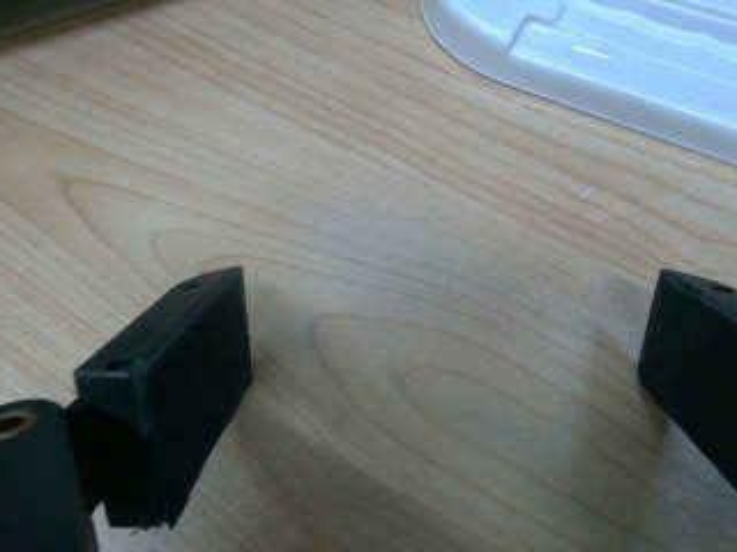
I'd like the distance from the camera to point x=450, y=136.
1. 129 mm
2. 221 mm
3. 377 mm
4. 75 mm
1. 129 mm
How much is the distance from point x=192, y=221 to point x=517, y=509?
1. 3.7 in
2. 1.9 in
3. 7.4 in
1. 3.7 in
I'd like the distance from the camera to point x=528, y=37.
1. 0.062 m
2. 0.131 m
2. 0.131 m
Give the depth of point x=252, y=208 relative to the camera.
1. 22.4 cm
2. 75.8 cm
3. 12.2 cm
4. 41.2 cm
3. 12.2 cm
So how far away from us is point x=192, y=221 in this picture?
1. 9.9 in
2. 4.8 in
2. 4.8 in
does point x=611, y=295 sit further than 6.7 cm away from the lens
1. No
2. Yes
2. Yes
